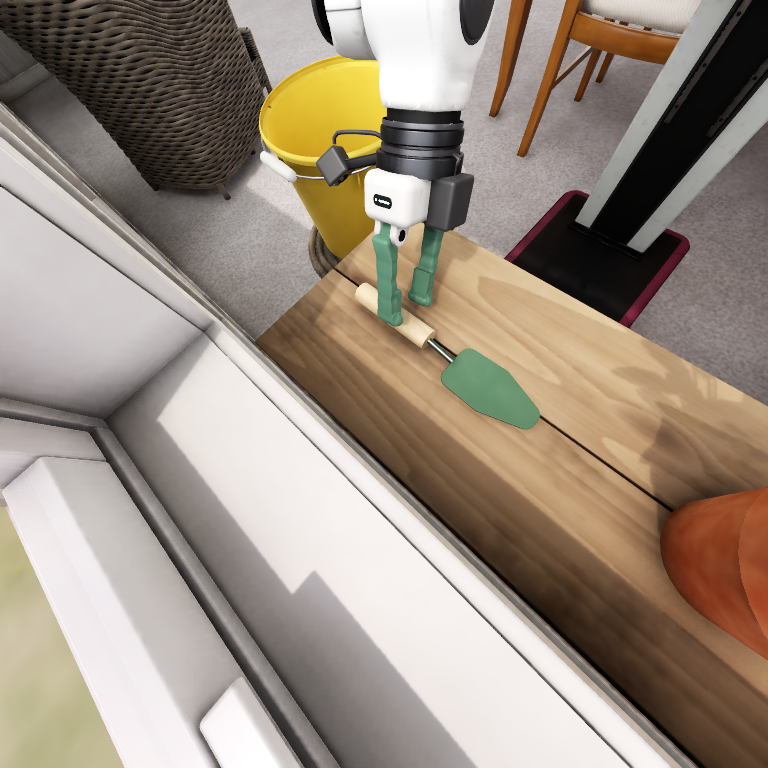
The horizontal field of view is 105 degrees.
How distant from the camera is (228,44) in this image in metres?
1.220

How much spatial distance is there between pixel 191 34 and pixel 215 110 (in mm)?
208

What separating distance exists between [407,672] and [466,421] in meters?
0.212

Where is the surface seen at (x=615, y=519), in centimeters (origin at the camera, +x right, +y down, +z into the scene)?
(21.5, 12.6, 27.4)

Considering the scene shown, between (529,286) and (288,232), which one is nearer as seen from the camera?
(529,286)

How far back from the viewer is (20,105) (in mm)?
2057

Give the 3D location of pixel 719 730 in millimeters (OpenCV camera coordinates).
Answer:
(252, 261, 222)

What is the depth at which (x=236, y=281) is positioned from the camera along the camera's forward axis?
1291mm

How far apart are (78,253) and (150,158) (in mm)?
1764

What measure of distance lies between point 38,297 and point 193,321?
0.286 feet

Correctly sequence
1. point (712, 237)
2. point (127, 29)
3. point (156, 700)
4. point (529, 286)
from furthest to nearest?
point (712, 237) → point (127, 29) → point (529, 286) → point (156, 700)

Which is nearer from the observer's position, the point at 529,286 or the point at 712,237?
the point at 529,286

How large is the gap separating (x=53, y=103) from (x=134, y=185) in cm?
129.1

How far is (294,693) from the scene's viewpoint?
6.45 inches

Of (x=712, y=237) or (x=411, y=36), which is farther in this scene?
(x=712, y=237)

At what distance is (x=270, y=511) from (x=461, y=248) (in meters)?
0.380

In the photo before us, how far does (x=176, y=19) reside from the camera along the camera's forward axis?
40.63 inches

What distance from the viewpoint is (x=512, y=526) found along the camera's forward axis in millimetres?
282

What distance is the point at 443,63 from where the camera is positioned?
0.584ft

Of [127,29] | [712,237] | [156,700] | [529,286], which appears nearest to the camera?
[156,700]

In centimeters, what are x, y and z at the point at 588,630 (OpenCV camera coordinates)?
(17.3, 20.9, 25.0)

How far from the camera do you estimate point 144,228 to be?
1.477m

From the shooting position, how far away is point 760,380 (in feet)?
2.989
